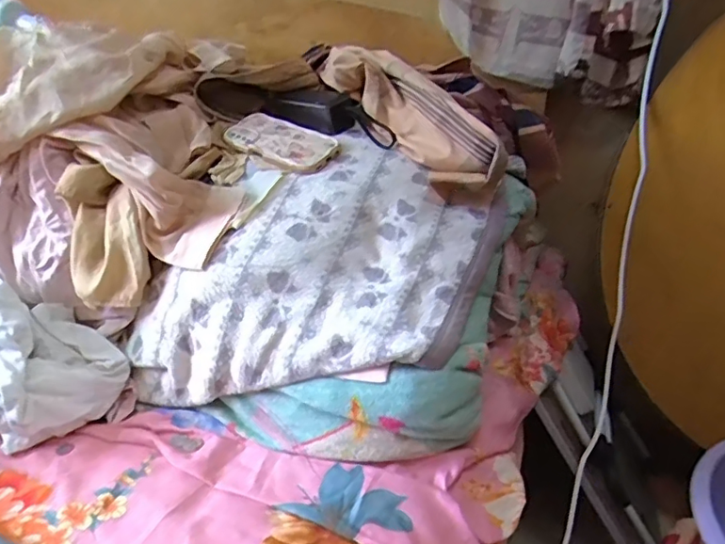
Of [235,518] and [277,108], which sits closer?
[235,518]

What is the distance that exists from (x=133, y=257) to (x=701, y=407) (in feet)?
3.194

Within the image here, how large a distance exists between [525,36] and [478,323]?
0.627 meters

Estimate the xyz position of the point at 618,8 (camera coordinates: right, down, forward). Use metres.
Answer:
(0.454, -0.469, 0.971)

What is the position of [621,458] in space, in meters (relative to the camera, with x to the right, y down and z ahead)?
(0.584, 0.421, 1.232)

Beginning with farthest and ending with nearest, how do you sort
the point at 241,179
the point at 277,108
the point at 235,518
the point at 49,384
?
the point at 277,108 → the point at 241,179 → the point at 49,384 → the point at 235,518

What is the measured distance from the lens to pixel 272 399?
24.73 inches

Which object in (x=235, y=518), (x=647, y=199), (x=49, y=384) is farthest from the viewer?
(x=647, y=199)

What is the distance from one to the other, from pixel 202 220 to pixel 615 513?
81.8 centimetres

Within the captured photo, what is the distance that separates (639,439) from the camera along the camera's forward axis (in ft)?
3.906

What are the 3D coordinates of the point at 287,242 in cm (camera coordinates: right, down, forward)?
(-9.0, -3.6, 65.7)

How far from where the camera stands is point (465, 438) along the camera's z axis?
1.992ft

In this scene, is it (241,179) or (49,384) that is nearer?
(49,384)

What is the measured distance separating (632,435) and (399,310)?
0.865m

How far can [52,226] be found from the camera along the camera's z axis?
0.715 metres

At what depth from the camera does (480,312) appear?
0.660 meters

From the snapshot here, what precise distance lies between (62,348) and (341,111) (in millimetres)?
499

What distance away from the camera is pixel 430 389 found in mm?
563

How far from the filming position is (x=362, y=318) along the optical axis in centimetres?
59.4

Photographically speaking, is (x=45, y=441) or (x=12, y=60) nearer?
(x=45, y=441)

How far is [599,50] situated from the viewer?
3.373 ft

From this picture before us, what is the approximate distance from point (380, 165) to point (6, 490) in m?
0.579

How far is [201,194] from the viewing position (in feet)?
2.385
